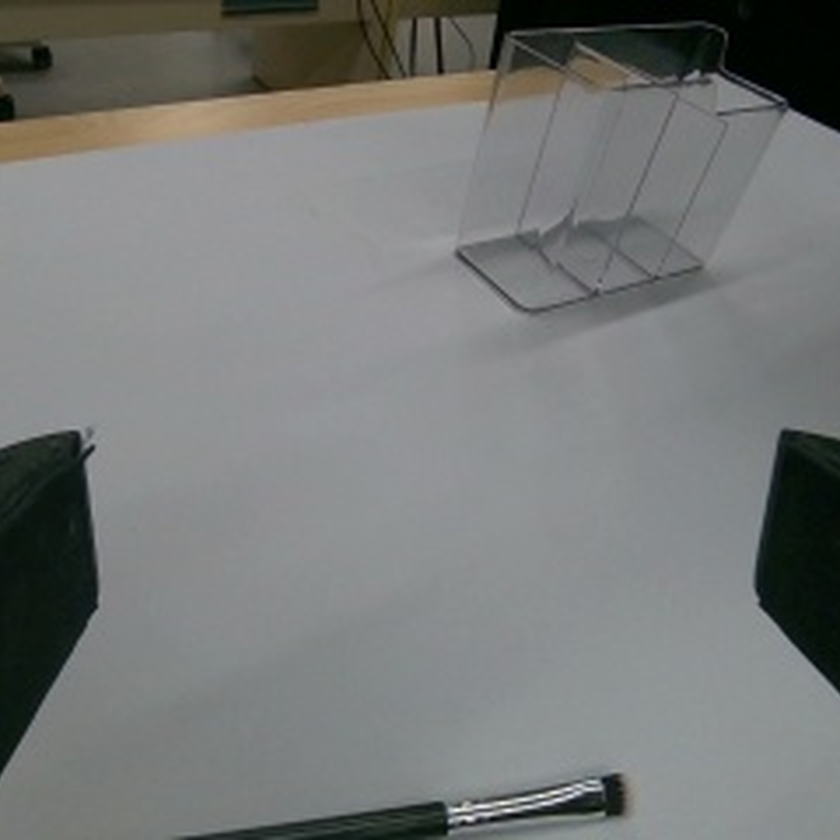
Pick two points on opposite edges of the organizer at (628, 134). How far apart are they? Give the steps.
Actual size ~ 13.1 cm
Opposite edges: (474, 168), (754, 168)
Size in pixels = 754 - 474 = 280 px
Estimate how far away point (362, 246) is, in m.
0.363
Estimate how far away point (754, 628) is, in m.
0.227
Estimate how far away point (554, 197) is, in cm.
30.0
